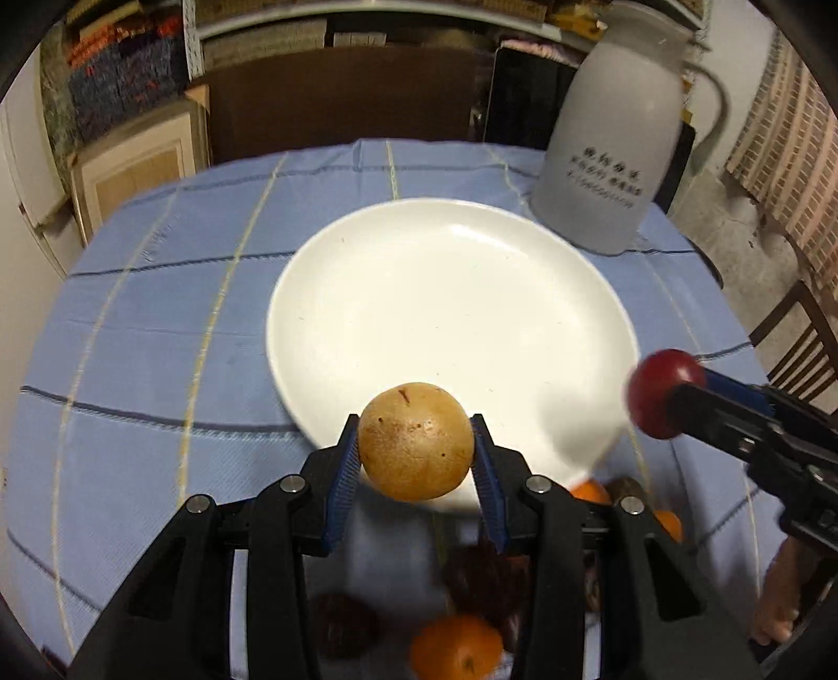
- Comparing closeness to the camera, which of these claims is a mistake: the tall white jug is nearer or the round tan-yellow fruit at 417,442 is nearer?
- The tall white jug is nearer.
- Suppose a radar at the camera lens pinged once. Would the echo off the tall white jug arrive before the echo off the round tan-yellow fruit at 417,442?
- No.
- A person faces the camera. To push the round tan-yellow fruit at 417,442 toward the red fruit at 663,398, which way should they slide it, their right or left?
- Left.
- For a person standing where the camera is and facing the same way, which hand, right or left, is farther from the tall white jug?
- Left.
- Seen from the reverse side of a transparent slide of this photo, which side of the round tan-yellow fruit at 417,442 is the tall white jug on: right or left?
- Left.
